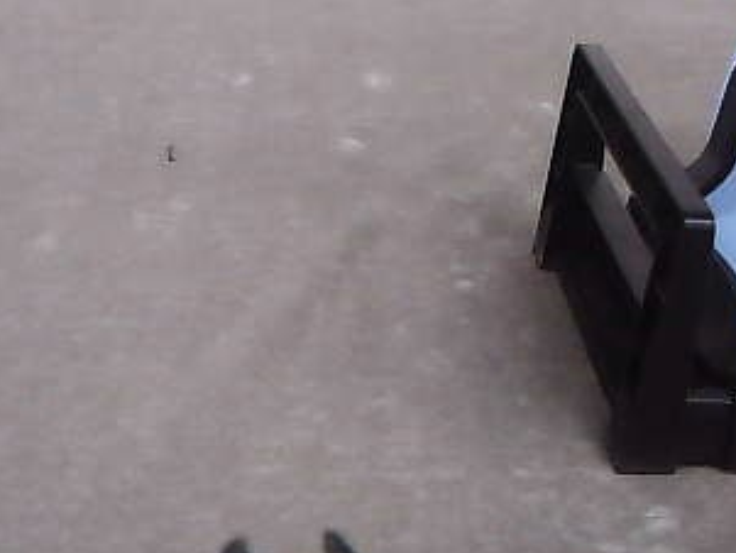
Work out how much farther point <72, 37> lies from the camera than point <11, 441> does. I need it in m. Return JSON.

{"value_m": 0.271}

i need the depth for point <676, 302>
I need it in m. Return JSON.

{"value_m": 0.287}

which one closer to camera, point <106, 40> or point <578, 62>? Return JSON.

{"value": "point <578, 62>"}

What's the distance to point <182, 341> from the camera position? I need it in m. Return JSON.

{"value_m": 0.351}

